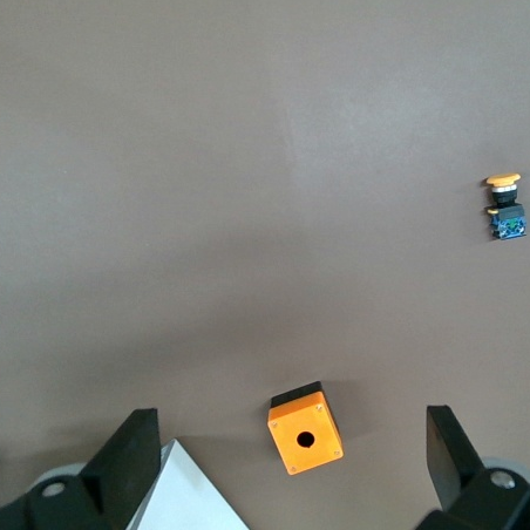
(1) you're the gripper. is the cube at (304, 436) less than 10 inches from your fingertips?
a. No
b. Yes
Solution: a.
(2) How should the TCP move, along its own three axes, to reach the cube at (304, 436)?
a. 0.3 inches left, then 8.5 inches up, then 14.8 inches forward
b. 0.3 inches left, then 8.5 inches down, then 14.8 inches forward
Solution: b.
